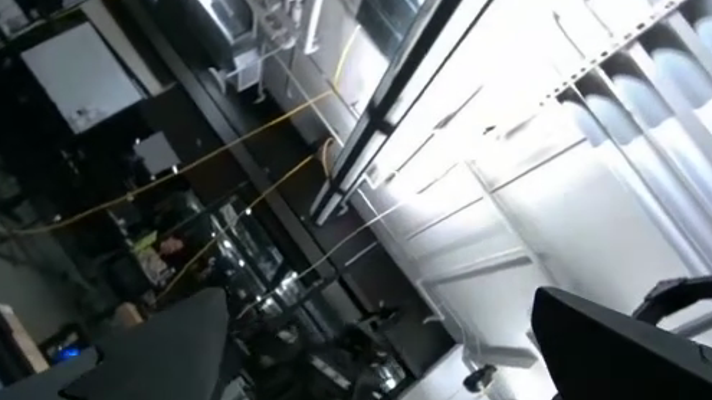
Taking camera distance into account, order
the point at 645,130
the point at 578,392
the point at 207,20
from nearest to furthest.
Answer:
the point at 578,392, the point at 645,130, the point at 207,20

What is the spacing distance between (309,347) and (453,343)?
167.07 inches

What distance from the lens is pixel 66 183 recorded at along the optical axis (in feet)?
11.66

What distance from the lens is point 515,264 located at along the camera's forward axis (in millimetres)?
3244

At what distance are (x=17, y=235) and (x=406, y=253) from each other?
324.7cm

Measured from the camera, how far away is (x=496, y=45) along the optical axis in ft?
7.65

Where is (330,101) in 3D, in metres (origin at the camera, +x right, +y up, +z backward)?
(-0.226, 0.836, -4.031)

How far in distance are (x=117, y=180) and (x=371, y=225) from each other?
2.32m

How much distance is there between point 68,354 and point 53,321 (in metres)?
1.13

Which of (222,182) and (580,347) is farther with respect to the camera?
(222,182)

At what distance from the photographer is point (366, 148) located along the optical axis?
310.6 centimetres

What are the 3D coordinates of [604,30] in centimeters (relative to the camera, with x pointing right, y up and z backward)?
(93.6, 63.5, -181.8)

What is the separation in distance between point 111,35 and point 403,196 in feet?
9.43

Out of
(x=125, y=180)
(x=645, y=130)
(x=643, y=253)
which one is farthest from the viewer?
(x=125, y=180)

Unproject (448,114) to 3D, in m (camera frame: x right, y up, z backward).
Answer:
(0.573, 0.532, -2.981)

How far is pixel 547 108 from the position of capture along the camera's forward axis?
2318mm

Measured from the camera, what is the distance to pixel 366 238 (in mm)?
4590

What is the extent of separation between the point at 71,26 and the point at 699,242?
4198mm

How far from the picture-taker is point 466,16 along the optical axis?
1731 mm

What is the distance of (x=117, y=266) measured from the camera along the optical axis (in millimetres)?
3638

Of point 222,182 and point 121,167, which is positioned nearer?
point 121,167

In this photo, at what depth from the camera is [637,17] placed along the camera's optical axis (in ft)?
5.54

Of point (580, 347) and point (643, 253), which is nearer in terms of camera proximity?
point (580, 347)
